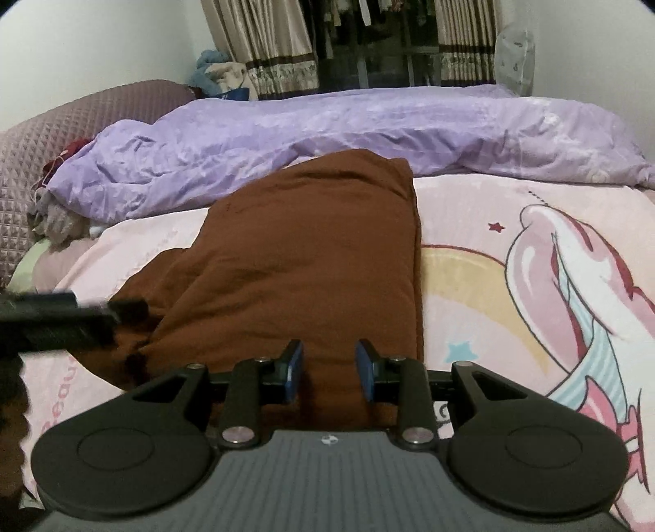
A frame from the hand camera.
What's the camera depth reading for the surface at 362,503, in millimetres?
about 39 mm
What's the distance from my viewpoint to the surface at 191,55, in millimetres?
about 2025 mm
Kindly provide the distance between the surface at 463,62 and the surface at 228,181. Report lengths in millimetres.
about 2320 mm
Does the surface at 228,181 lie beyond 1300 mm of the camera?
no
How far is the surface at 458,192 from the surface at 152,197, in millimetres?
about 666 mm
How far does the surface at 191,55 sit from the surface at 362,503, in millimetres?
about 3098 mm
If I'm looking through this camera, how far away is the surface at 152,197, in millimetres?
about 632 mm
